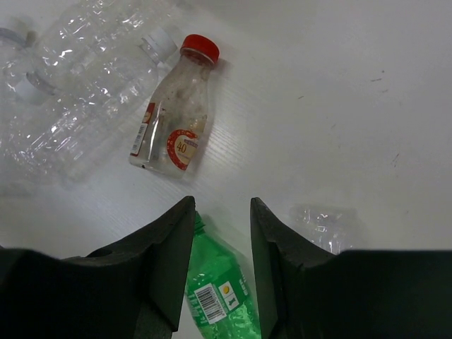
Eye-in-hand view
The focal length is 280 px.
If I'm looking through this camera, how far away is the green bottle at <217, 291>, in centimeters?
About 24 centimeters.
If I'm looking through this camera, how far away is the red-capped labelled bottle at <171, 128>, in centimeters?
About 27 centimeters.
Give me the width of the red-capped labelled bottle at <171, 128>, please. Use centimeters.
roughly 6 centimeters
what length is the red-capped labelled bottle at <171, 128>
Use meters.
Estimated 0.14 meters.
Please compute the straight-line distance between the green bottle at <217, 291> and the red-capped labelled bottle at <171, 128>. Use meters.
Roughly 0.15 meters.
